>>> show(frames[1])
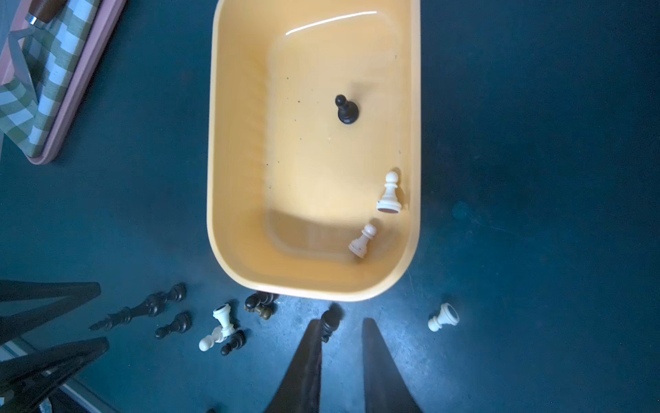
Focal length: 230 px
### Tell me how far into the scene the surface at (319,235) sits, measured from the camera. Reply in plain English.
Roughly 22.8 centimetres from the viewpoint.

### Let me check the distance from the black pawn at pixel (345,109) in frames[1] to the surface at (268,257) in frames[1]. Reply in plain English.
The distance is about 14.4 centimetres.

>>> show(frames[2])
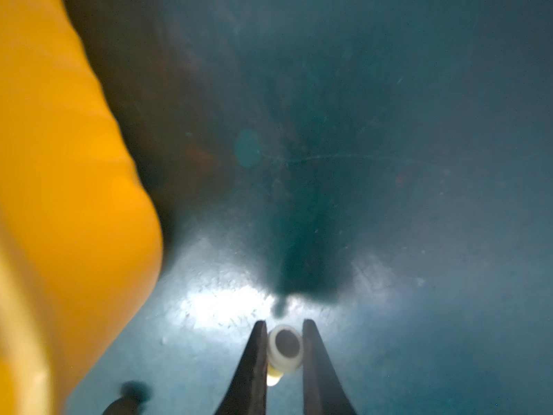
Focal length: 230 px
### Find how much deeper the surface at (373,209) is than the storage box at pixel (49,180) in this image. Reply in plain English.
Close to 4.7 centimetres.

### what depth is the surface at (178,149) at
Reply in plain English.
10.5 centimetres.

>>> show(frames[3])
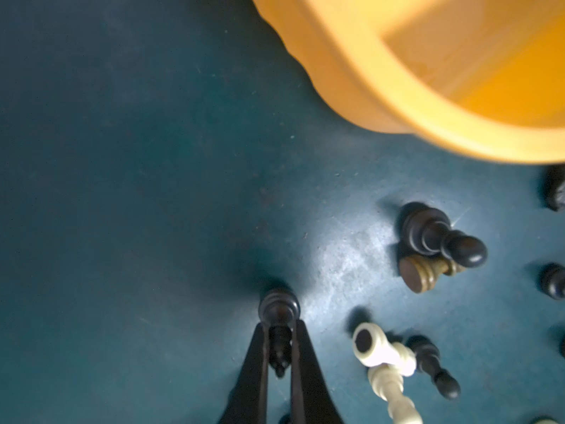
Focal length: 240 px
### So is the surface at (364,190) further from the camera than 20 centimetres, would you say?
no

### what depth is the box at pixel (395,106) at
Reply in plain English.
4.2 centimetres or so.

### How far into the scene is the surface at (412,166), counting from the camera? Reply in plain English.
Roughly 10.8 centimetres.

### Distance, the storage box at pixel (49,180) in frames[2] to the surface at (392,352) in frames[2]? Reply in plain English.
About 15.0 centimetres.

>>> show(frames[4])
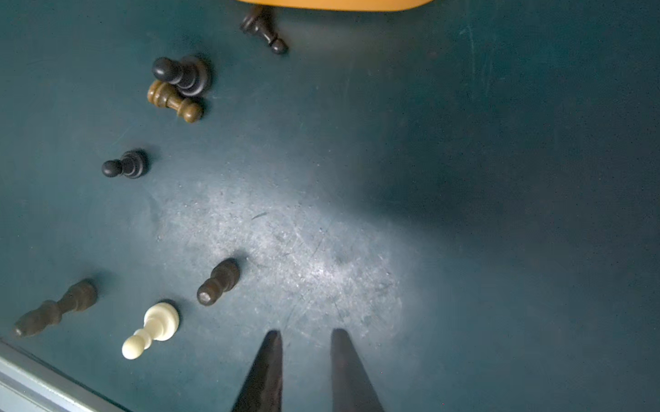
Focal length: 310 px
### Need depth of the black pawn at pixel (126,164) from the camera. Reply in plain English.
16.7 centimetres or so.

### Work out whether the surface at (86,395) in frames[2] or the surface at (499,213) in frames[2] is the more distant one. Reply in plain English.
The surface at (86,395) in frames[2] is farther.

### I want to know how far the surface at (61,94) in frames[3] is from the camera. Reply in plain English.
Roughly 9.7 centimetres.

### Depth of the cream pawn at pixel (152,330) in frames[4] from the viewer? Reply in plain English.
Roughly 18.1 centimetres from the viewpoint.

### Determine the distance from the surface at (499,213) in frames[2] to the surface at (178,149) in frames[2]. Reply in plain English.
Roughly 14.5 centimetres.

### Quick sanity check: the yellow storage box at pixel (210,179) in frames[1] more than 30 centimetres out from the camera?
no

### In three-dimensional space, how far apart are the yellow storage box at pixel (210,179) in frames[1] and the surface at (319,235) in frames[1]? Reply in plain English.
Straight line: 10.7 centimetres.

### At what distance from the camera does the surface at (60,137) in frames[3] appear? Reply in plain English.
Looks like 10.0 centimetres.

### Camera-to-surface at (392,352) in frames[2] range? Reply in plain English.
Roughly 11.9 centimetres from the viewpoint.

